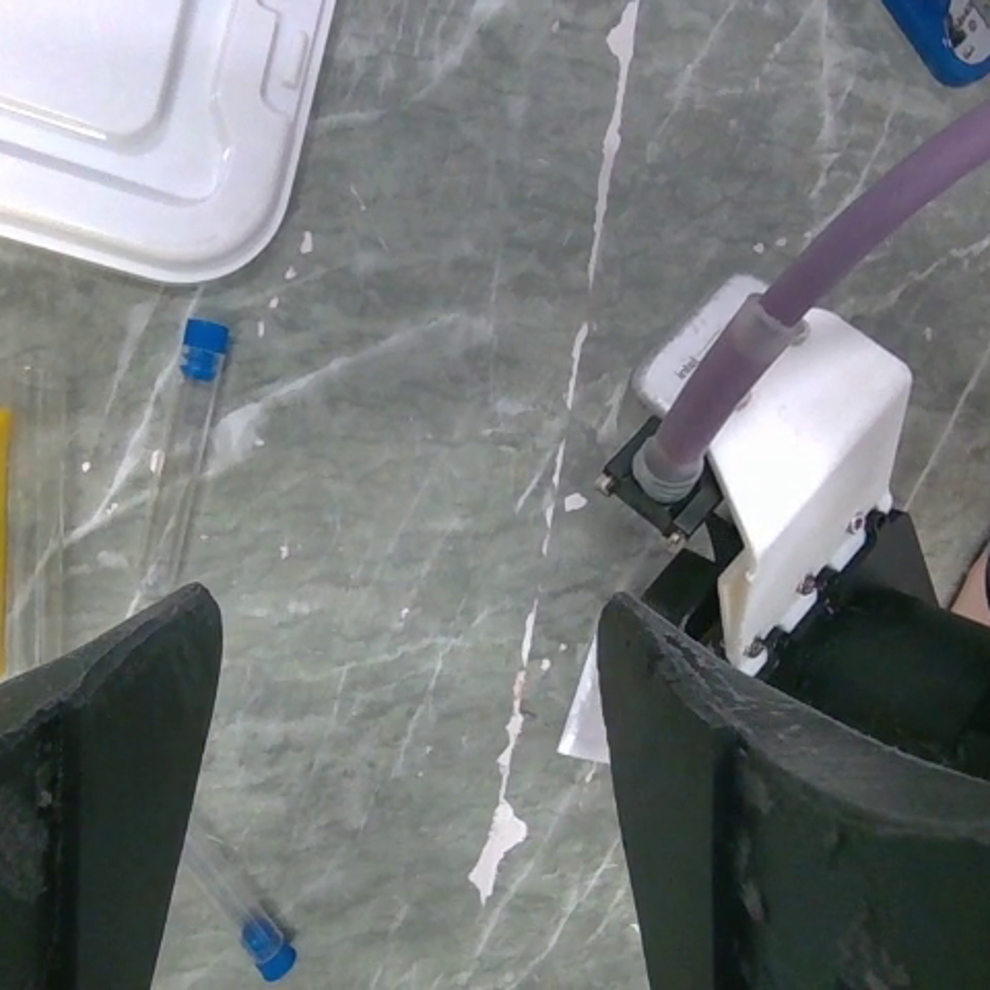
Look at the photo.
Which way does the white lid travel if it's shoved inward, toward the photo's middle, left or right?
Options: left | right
right
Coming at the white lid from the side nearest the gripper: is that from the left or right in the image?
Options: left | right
right
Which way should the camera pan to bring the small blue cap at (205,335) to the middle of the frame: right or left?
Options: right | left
left
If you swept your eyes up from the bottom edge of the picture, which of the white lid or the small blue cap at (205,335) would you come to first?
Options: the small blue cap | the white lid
the small blue cap
